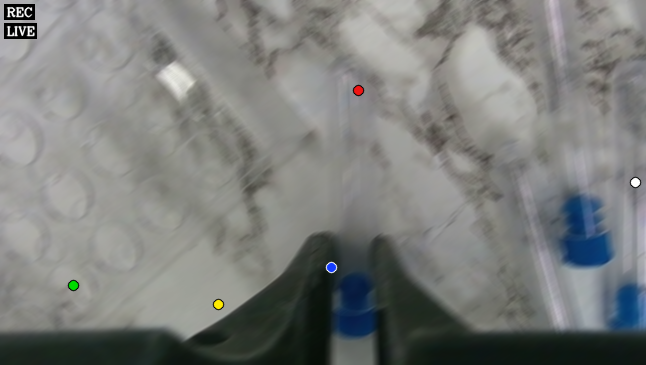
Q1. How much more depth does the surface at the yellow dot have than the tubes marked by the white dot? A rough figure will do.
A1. 4 cm

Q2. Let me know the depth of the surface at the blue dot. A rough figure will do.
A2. 12 cm

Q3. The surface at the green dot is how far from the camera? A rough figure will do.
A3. 18 cm

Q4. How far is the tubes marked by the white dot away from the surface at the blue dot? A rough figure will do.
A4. 9 cm

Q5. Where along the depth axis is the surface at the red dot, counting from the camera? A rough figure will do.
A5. 14 cm

